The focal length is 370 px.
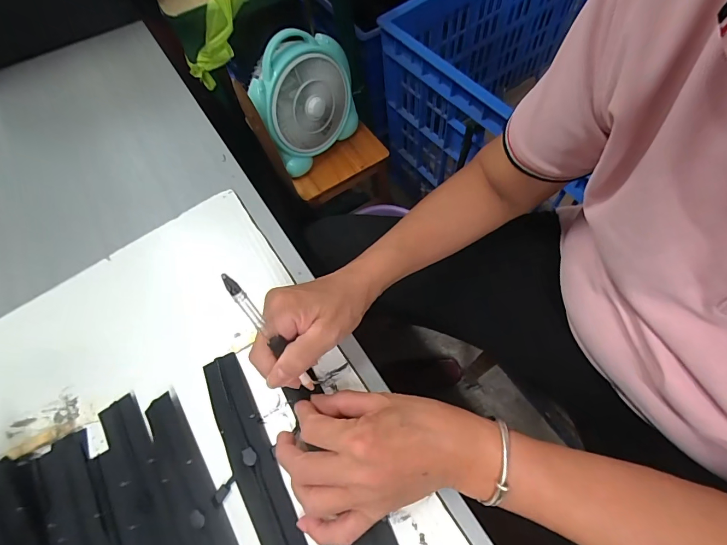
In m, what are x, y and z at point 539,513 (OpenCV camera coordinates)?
(0.120, 0.164, 0.254)

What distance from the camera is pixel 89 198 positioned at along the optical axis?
19.34 inches

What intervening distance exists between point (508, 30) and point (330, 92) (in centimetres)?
62.8

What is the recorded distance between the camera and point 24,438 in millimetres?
328

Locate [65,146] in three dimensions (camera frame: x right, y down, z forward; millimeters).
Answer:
(-414, -175, 519)

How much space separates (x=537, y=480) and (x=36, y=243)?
0.601 meters

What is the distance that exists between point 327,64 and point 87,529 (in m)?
0.754

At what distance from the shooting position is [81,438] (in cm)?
32.6

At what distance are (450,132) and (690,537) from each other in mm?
754

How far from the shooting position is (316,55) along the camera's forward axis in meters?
0.689

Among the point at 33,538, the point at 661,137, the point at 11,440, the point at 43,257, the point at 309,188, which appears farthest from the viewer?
the point at 309,188

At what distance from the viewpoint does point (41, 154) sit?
0.519m

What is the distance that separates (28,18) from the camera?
0.533 m

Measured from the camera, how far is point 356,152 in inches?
33.02

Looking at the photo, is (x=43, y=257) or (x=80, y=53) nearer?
(x=43, y=257)

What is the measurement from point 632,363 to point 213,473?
36.6cm

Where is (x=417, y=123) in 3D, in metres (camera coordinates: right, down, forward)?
(0.130, -0.357, 0.896)

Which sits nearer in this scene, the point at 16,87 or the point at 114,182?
the point at 114,182

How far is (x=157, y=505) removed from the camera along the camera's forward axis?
0.290m

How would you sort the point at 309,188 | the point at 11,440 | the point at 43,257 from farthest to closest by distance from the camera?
the point at 309,188 → the point at 43,257 → the point at 11,440

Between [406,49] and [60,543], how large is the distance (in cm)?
87.6

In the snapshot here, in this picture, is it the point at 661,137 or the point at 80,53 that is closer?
the point at 661,137

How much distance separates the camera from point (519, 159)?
0.340 meters
